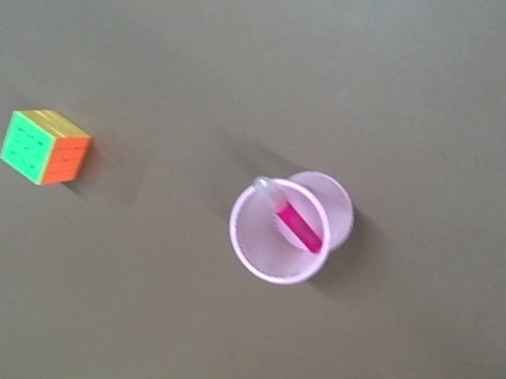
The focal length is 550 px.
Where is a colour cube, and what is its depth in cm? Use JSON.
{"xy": [44, 145], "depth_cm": 57.6}
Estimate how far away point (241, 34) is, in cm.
53.3
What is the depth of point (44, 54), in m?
0.621
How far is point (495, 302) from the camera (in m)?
0.504
